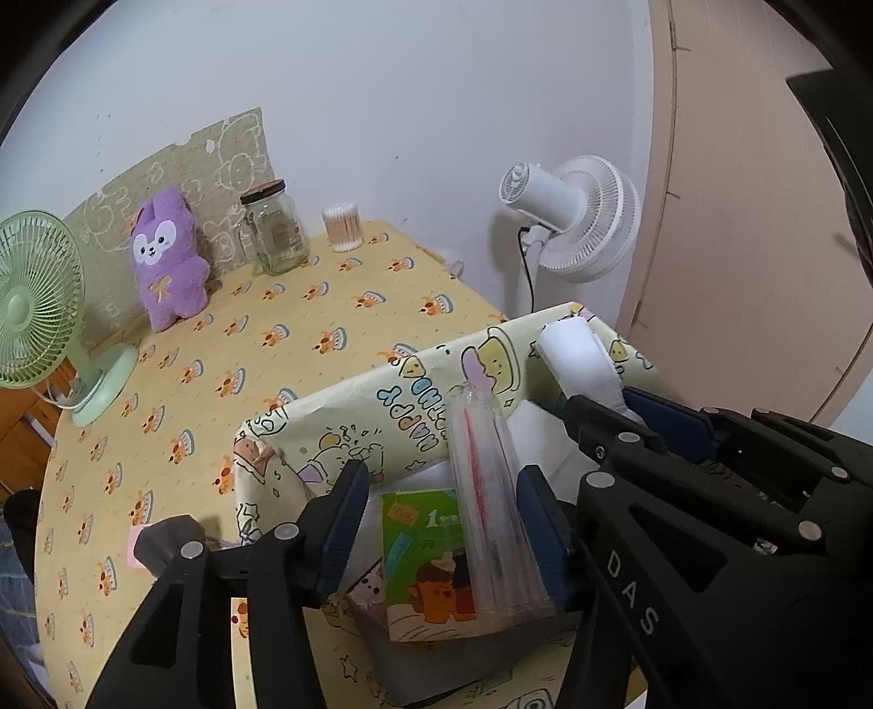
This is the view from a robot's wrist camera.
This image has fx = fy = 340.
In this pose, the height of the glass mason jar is 5.1 inches.
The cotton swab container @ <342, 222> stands 2.6 inches high.
